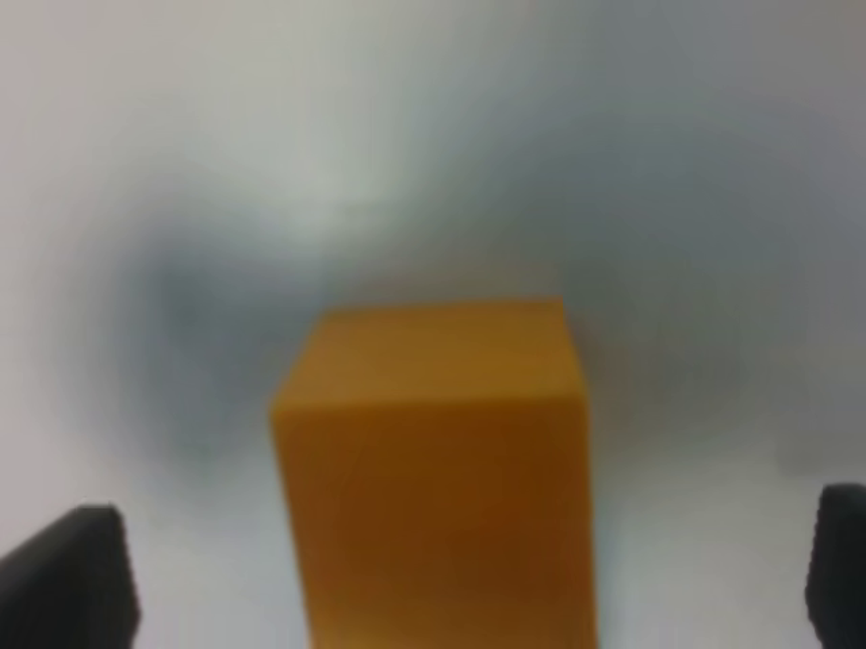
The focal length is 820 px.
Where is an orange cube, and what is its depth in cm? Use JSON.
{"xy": [440, 461], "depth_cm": 11.9}
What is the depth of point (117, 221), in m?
0.153
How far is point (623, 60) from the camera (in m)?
0.139
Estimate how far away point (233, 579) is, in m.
0.176
